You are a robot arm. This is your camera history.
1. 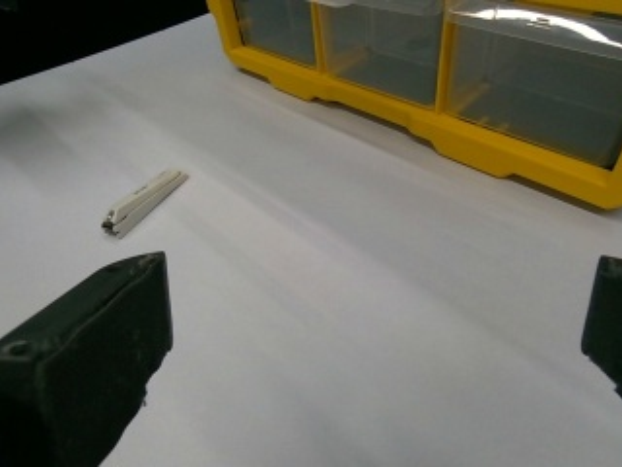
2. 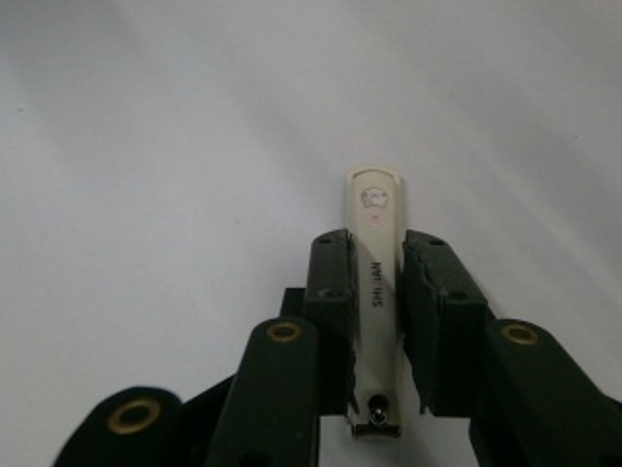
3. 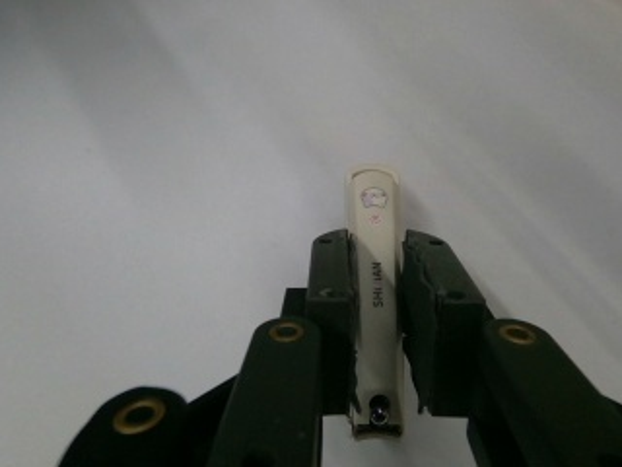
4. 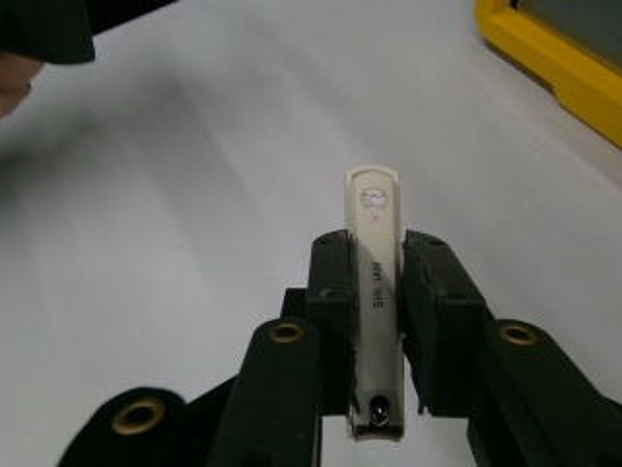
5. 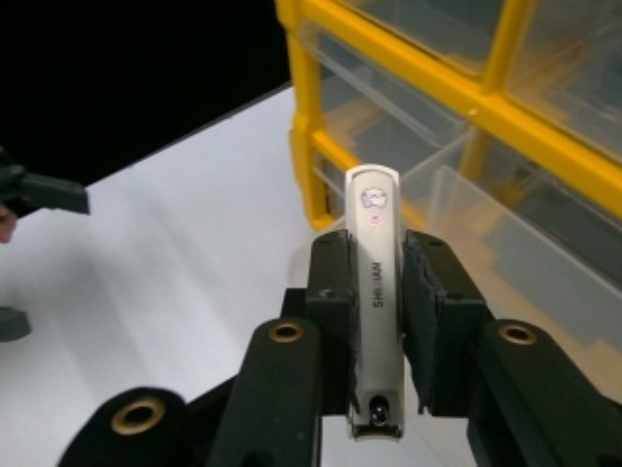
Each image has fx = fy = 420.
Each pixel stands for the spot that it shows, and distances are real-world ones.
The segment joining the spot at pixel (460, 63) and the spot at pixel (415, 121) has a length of 3 cm.
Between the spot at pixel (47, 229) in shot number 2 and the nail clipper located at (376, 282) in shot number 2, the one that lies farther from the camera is the spot at pixel (47, 229) in shot number 2.
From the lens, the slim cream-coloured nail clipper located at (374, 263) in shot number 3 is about 9 cm away.
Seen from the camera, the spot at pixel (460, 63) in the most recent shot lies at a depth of 17 cm.
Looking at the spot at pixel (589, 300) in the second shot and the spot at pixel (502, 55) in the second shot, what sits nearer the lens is the spot at pixel (589, 300) in the second shot.
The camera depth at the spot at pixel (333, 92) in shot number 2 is 14 cm.
